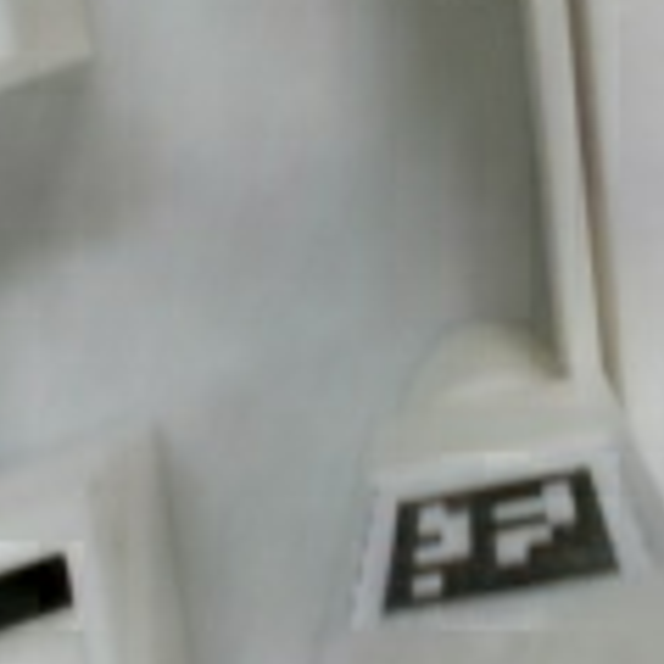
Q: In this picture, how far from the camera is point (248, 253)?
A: Close to 0.140 m.
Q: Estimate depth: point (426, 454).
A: I'd estimate 0.100 m.
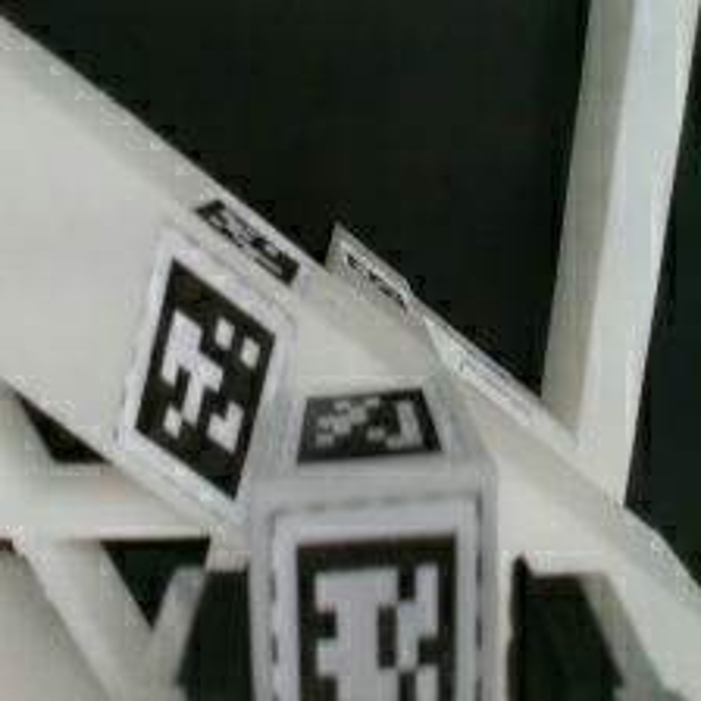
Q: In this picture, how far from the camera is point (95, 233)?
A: Close to 0.087 m.
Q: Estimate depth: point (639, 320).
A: I'd estimate 0.163 m.
